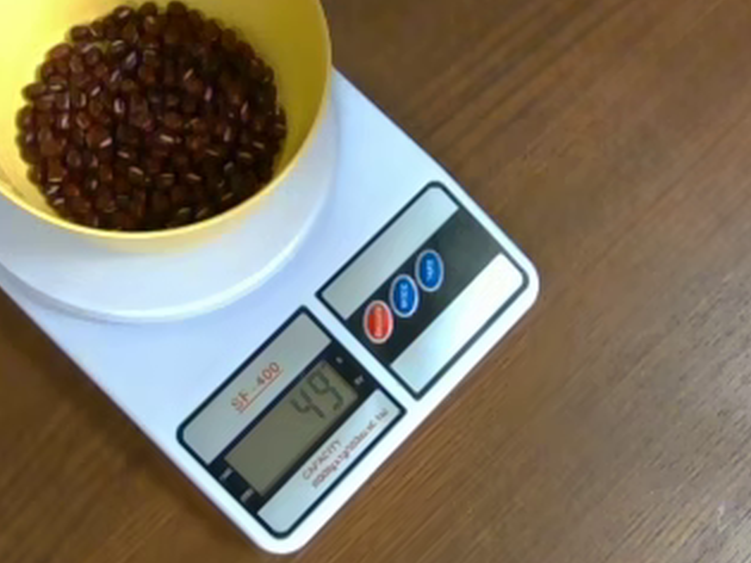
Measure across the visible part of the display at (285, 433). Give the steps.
Actual size ≈ 5.2 cm
Edge pixels: (243, 477), (342, 377)
Size in pixels = √((342 − 243)² + (477 − 377)²) = 141 px
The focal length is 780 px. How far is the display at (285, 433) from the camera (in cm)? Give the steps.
Depth = focal length × actual size / size in pixels = 780 × 5.2 / 141 = 28.8 cm
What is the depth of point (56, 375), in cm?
30.1
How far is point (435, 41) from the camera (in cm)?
33.7
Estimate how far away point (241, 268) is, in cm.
27.5
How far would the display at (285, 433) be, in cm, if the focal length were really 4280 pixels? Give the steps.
Depth = focal length × actual size / size in pixels = 4280 × 5.2 / 141 = 157.8 cm
